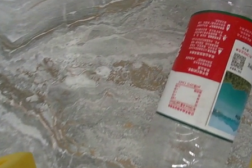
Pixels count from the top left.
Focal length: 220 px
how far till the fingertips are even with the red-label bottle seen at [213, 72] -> 7.6 cm ahead.
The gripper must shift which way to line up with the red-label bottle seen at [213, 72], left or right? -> Right!
